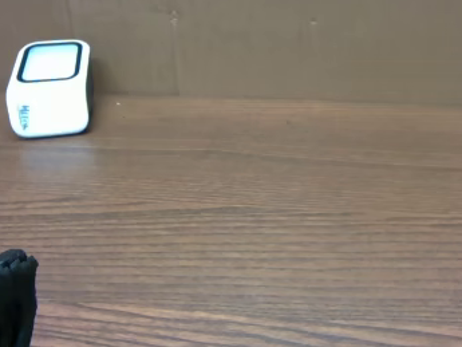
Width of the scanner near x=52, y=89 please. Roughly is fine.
10 centimeters
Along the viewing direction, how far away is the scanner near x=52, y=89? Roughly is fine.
51 centimeters
